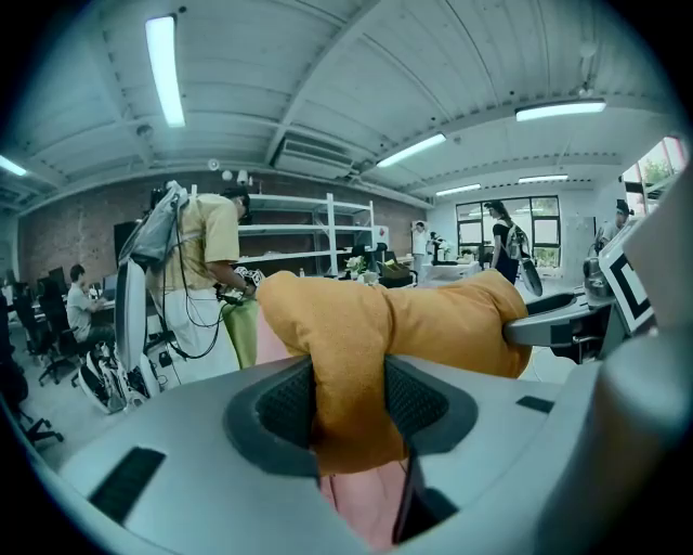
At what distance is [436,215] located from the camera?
514.7 centimetres

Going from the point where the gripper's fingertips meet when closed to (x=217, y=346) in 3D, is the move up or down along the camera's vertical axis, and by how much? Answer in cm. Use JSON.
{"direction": "down", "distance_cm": 27.8}

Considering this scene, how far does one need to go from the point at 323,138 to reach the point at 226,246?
220.6cm

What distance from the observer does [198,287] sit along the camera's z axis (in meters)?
0.566

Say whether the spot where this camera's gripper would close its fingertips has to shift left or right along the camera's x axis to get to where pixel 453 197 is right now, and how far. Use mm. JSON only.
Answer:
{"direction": "right", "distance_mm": 3535}

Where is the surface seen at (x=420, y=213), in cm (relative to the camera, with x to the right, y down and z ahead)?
(259.2, -221.5, 536.4)

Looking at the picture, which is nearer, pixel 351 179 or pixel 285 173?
pixel 285 173

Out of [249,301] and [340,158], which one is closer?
[249,301]

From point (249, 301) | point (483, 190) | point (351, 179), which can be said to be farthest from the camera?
point (483, 190)

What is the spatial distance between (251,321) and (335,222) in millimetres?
2788

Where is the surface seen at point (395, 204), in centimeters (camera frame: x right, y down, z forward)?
(140.1, -207.6, 448.7)

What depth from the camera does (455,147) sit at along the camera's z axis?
7.430ft

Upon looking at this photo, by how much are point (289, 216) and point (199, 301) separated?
242.7cm

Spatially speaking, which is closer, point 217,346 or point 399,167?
point 217,346

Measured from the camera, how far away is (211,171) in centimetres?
183.6

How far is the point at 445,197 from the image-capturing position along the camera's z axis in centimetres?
480.2

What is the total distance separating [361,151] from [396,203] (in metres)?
2.531

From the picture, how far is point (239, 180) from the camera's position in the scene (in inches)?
67.84

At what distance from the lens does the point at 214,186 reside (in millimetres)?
1899

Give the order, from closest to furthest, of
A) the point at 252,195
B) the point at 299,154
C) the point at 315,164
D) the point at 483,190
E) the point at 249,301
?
the point at 249,301 → the point at 252,195 → the point at 299,154 → the point at 315,164 → the point at 483,190

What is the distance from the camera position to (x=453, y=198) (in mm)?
4685

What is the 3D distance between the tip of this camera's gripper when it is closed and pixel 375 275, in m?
1.553

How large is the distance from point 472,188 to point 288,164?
4334 mm

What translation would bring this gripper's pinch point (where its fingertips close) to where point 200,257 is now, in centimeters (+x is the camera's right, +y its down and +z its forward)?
(-66.8, -13.2, 47.8)

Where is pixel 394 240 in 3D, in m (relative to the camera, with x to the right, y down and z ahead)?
(1.331, -0.997, 4.518)

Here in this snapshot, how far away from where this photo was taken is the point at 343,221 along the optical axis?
3.372 meters

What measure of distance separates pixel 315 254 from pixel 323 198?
1.323 meters
